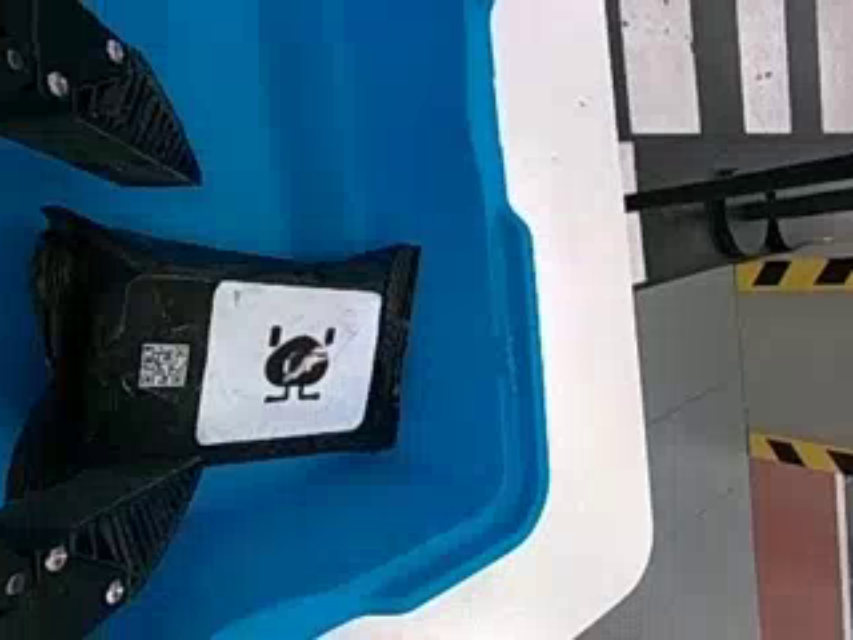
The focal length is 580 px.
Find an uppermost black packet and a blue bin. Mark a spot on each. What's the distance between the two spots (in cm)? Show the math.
Uppermost black packet: pixel (225, 353), depth ≈ 18.2 cm
Blue bin: pixel (331, 92), depth ≈ 24.2 cm
Difference across the image ≈ 10.9 cm
Depth difference = 24.2 - 18.2 = 6.0 cm
Total distance = √(difference across the image² + depth difference²) = √(10.9² + 6.0²) = 12.4 cm
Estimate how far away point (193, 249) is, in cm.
18.9
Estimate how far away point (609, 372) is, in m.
0.368
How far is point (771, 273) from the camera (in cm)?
191.5
